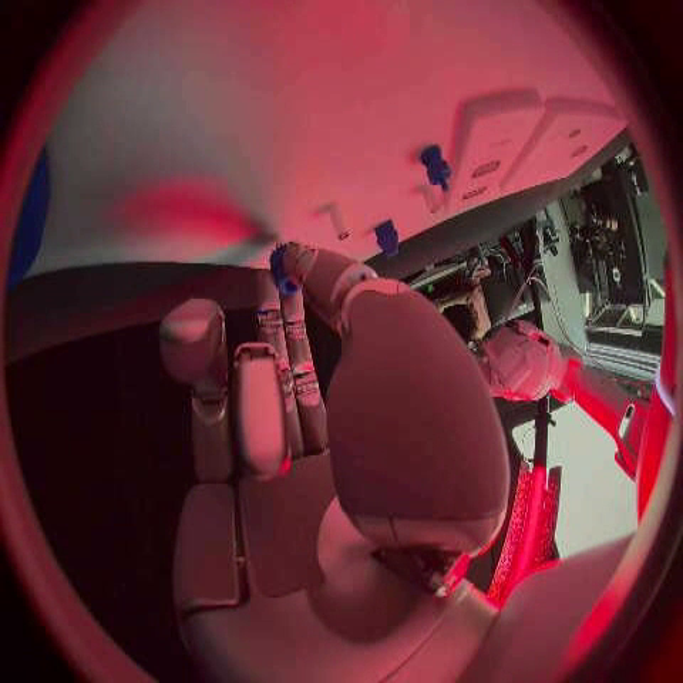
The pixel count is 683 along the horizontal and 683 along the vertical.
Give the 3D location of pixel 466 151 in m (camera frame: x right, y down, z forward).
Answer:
(0.085, -0.100, 0.085)

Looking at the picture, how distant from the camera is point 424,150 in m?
0.086

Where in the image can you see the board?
(283, 115)

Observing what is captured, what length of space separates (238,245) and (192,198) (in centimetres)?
5.5

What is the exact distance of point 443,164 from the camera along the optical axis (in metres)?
0.085

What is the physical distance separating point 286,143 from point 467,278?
168.8 cm

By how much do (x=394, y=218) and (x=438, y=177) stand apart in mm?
84

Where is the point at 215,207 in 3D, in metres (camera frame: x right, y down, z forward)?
(-0.062, -0.056, 0.079)

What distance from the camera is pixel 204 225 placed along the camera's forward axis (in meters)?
0.086

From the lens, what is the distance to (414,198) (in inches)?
5.63

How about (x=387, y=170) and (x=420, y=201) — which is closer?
(x=387, y=170)

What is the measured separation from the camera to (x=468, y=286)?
1.338m

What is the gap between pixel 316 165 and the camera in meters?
0.083

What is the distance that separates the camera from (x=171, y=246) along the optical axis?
8.3cm

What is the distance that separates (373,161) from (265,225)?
75 mm

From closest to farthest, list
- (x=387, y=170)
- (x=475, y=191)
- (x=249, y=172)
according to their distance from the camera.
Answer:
(x=249, y=172) → (x=387, y=170) → (x=475, y=191)

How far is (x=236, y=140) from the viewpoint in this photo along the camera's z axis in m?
0.053
